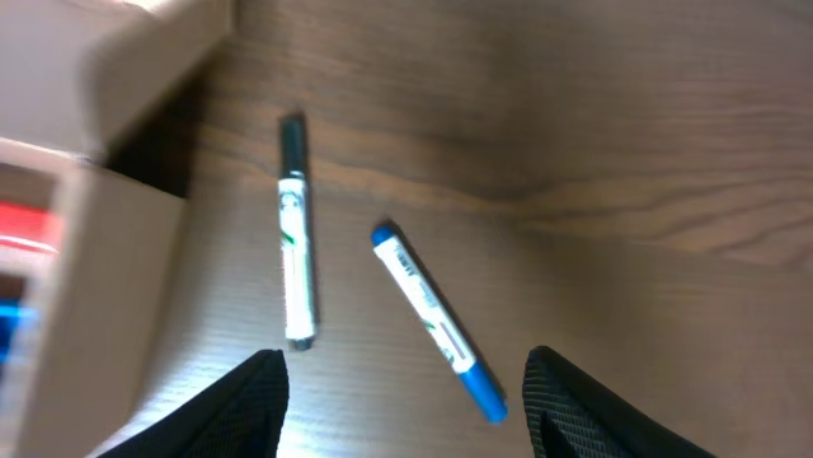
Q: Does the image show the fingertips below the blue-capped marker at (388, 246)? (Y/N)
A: Y.
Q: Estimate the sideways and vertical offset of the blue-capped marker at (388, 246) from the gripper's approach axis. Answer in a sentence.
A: It's 1.0 centimeters to the left and 4.3 centimeters down in the gripper's frame.
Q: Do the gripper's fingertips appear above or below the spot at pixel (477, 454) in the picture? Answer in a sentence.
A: The gripper's fingertips appear above the spot at pixel (477, 454) in the picture.
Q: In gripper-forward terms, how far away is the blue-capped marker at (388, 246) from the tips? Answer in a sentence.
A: To be level with the blue-capped marker at (388, 246), the gripper must still advance 15.2 centimeters.
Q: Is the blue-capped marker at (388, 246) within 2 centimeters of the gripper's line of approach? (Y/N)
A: N
